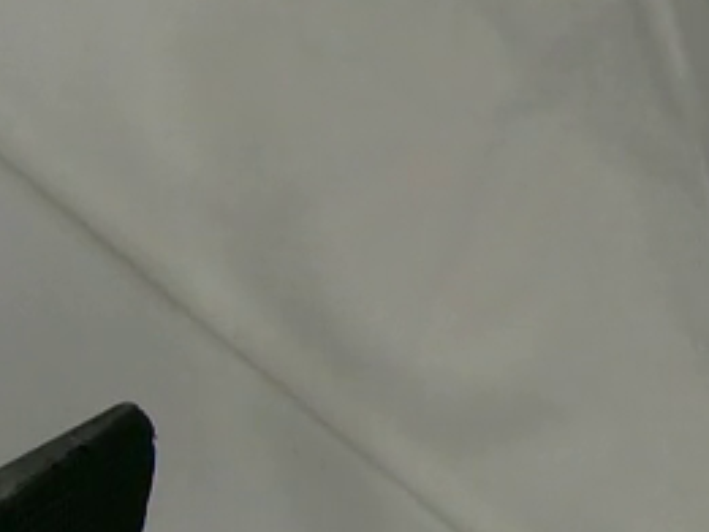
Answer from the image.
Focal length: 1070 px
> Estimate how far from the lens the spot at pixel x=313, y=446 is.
437 mm
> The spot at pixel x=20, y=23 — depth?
445 mm
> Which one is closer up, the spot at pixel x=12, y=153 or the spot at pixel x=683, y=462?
the spot at pixel x=12, y=153
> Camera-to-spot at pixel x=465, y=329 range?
483 mm
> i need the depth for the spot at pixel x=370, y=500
440 mm
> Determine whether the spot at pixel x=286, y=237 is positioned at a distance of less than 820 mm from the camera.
yes
